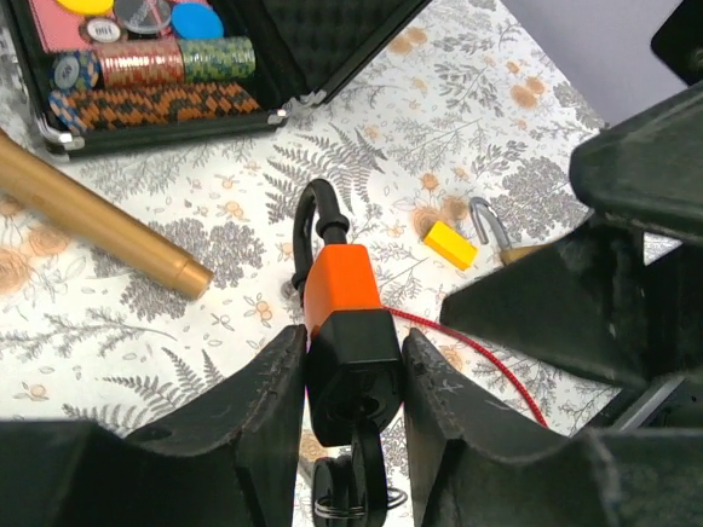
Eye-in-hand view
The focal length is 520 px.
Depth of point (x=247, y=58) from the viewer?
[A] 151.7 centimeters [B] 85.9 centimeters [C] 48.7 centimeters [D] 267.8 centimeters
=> C
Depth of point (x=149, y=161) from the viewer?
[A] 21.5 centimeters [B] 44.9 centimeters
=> B
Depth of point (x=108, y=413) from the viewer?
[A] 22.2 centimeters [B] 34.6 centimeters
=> B
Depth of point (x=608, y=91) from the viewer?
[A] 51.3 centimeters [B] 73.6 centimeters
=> B
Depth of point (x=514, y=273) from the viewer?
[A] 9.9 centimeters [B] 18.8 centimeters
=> B
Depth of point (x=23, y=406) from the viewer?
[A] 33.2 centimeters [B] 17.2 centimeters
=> A
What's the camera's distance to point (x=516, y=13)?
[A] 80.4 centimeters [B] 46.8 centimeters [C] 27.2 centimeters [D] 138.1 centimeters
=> A
